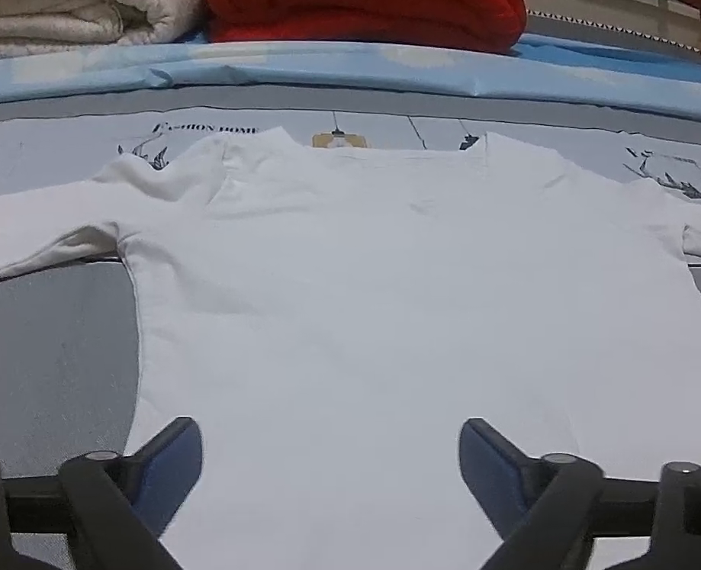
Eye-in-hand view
**Question:** What distance separates the spot at [364, 523] from the camera? Measure in cm. Number only.
**Answer:** 26.8

**Question:** Which is closest to the camera between the spot at [689, 320] and the spot at [133, 55]?
**Answer:** spot at [689, 320]

**Question:** What is the distance between the camera and the spot at [111, 340]? Measure in cm. Number only.
**Answer:** 35.9

**Question:** Let me know the depth of the spot at [100, 294]. Measure in cm. Number only.
**Answer:** 39.5

**Question:** From where this photo was taken, how far away is the spot at [186, 269]? Measure in cm. Number only.
**Answer:** 41.7

**Question:** What's the z-distance of the spot at [503, 411] from the camera? Measure in cm. Number only.
**Answer:** 33.2

